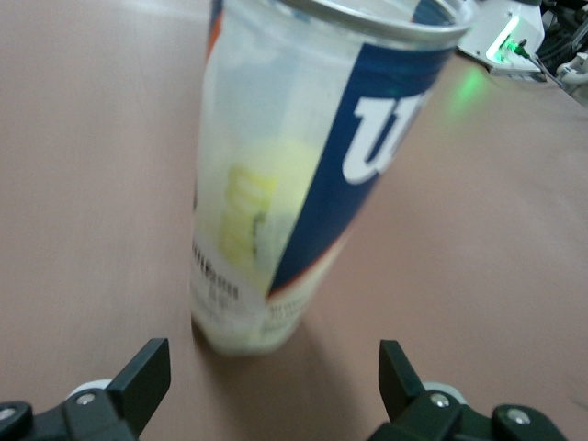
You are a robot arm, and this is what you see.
Prompt: In the hand cam, gripper up or down to aim squarely at the can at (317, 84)?
A: up
B: down
Response: A: up

Prompt: Can you see if the can is left of the fingertips?
A: No
B: Yes
Response: A: No

